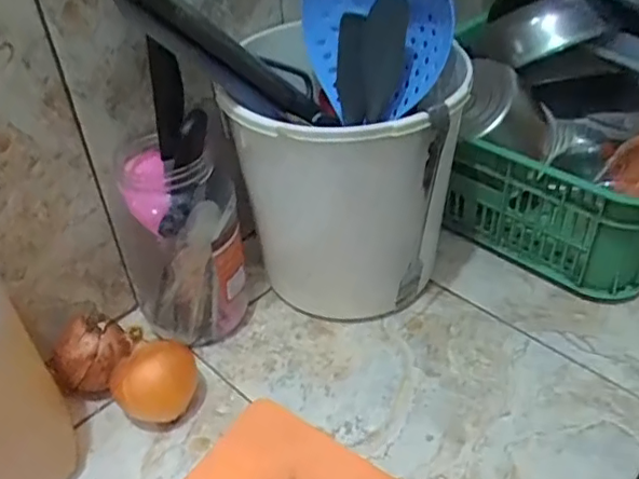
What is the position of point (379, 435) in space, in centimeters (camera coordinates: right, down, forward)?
(5.4, 17.8, 56.6)

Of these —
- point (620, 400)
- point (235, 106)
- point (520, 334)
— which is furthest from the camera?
point (520, 334)

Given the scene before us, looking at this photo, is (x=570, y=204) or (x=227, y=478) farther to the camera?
(x=570, y=204)

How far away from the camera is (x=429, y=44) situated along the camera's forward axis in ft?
1.94

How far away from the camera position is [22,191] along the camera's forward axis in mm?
542

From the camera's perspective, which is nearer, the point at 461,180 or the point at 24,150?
the point at 24,150

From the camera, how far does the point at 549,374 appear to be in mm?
608

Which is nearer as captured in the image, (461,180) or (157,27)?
(157,27)

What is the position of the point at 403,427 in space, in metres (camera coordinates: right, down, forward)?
(0.077, 0.172, 0.569)

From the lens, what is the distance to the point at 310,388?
0.60m

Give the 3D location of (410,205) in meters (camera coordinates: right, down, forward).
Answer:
(0.083, -0.031, 0.565)

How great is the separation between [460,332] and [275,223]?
0.746 ft

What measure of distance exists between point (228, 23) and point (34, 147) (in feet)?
0.74

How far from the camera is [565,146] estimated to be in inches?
31.35

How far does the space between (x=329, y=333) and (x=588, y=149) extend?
42.3 cm

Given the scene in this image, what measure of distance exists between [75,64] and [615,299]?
0.59 metres

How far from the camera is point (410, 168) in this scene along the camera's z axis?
528 mm

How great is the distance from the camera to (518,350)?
24.90 inches

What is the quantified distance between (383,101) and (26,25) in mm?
344

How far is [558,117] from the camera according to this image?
819 mm

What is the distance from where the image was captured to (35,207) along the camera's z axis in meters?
0.56

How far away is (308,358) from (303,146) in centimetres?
23.6

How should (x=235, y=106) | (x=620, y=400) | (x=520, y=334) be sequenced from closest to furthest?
(x=235, y=106), (x=620, y=400), (x=520, y=334)
